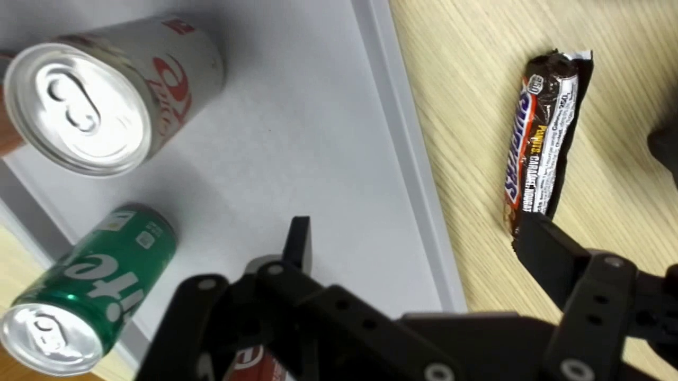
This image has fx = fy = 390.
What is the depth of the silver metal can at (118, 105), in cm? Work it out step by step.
Physical size ≈ 5.9 cm
Endpoints: (102, 28), (132, 169)
Apparent size = √((132 - 102)² + (169 - 28)²) = 144 px
Distance from the camera = focal length · physical size / apparent size = 390 · 5.9 / 144 = 16.0 cm
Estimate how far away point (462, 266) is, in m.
0.318
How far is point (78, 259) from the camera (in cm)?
23.0
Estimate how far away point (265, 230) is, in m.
0.301
